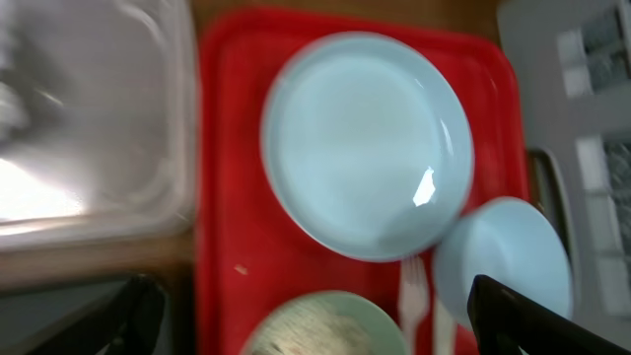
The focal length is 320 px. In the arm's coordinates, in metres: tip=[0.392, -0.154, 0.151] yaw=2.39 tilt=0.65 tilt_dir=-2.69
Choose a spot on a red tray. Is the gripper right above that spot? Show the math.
Red tray: at (263, 264)
Going straight down, the gripper lands at: (259, 251)
Gap right in the picture: about 0.002 m
Gap up in the picture: about -0.010 m
Picture right, in the arm's axes = (cos(yaw), sin(yaw)) = (cos(2.39), sin(2.39)) = (-0.731, 0.683)
Picture up, in the arm's axes = (-sin(yaw), cos(yaw)) = (-0.683, -0.731)
Move = gap right * picture right + gap up * picture up = 0.002 * (-0.731, 0.683) + (-0.010) * (-0.683, -0.731) = (0.005, 0.009) m
Target = tip + move = (0.392, -0.154) + (0.005, 0.009) = (0.397, -0.145) m
Length of the move = sqrt(0.005^2 + 0.009^2) = 0.010 m
Lined up (within 0.02 m)? 0.010 < 0.02, so yes
